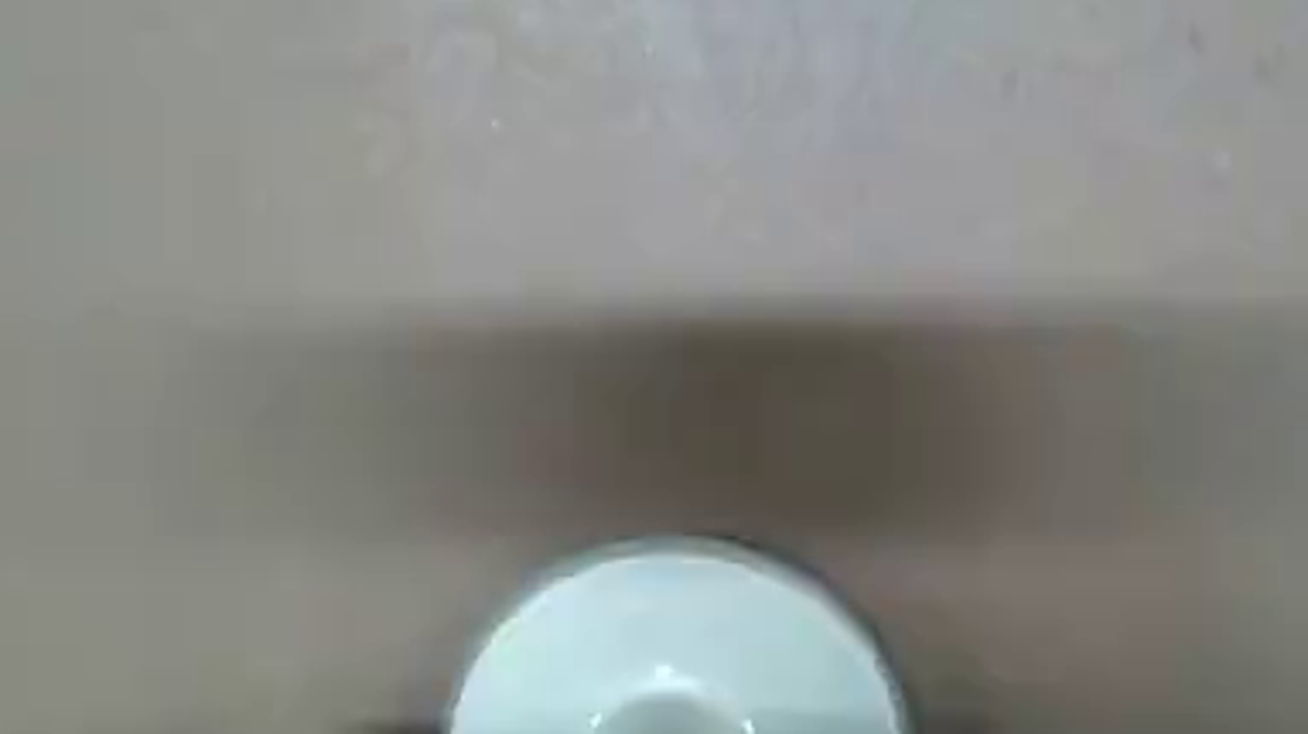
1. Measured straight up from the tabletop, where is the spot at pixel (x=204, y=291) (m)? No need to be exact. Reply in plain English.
It's 0.00 metres up.
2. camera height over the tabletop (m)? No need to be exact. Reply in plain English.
The camera is at 0.17 metres.
